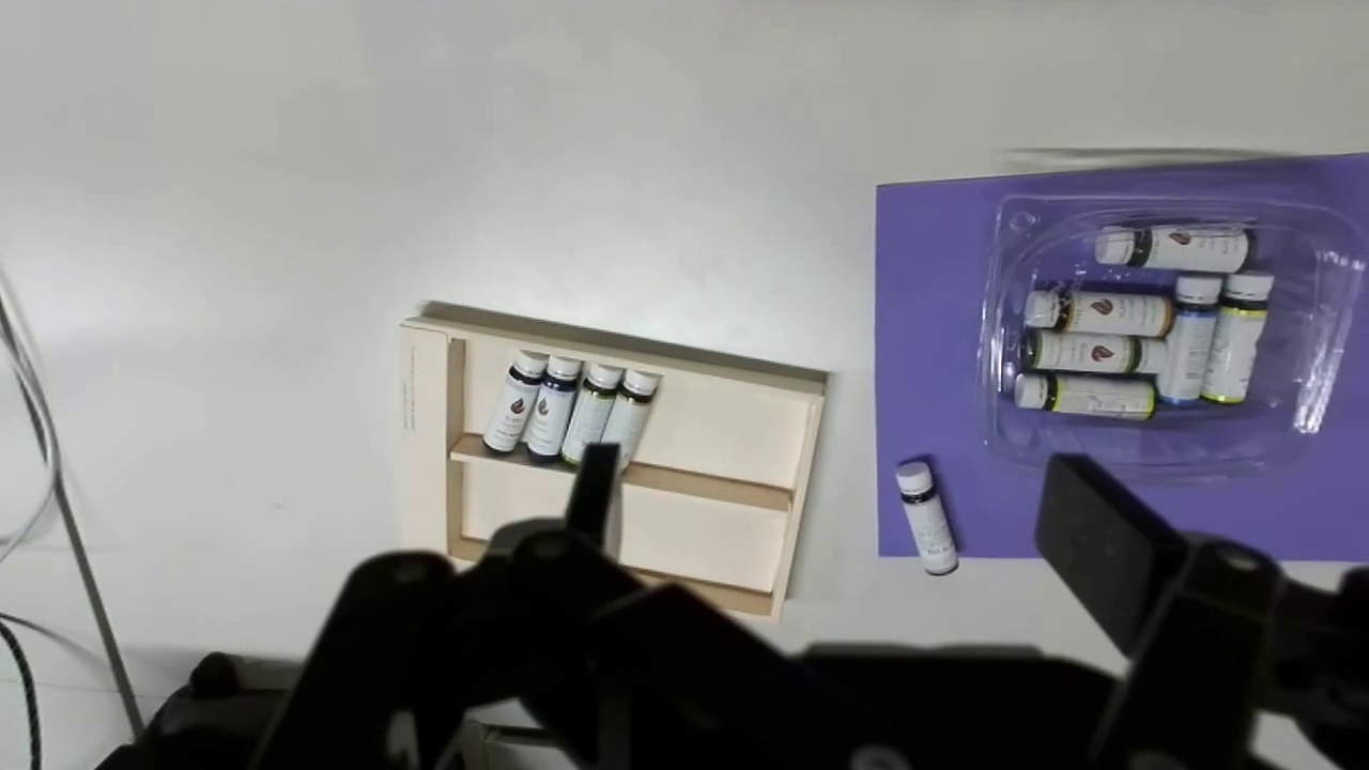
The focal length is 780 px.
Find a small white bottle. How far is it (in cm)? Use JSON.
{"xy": [928, 523], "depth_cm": 52.3}
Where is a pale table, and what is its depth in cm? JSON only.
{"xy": [663, 191], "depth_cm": 49.8}
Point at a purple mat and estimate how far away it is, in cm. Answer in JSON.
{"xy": [920, 321], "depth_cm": 50.2}
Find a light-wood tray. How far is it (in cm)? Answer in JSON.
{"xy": [705, 484], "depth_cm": 55.0}
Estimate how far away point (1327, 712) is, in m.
0.11
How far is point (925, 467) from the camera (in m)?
0.52
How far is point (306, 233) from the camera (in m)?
0.54
